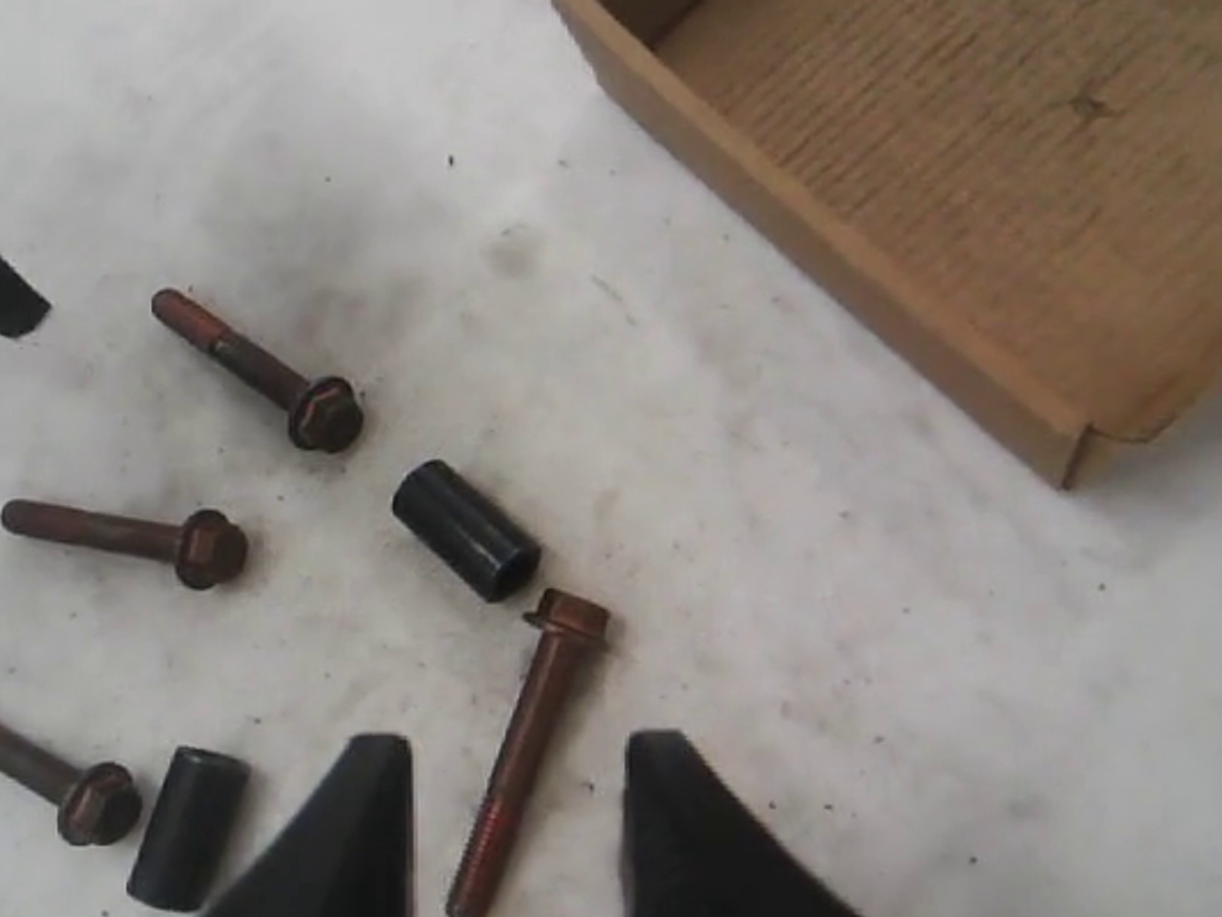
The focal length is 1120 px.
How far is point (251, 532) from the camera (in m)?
0.285
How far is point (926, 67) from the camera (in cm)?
26.1
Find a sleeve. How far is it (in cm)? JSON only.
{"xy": [467, 529], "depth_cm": 25.0}
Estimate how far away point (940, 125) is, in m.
0.256
